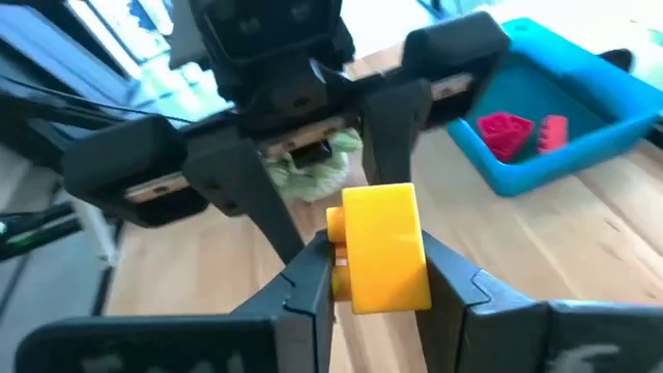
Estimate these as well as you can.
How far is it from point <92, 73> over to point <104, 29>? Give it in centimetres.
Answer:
44.4
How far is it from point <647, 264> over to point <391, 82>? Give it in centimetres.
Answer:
32.9
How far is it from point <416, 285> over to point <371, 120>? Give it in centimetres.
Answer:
7.6
